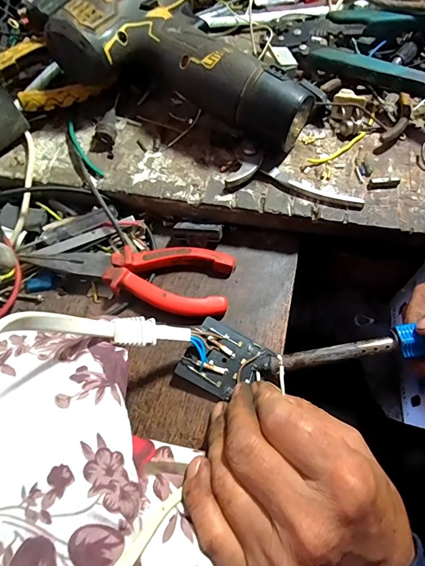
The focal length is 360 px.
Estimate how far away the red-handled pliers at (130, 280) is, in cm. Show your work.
Opposite edges: (20, 260), (235, 264)
True size parallel to the image plane ~ 15.8 cm
Size in the image = sqrt((235 - 20)**2 + (264 - 260)**2) = 215 px
Depth = focal length * true size / size in the image = 360 * 15.8 / 215 = 26.5 cm
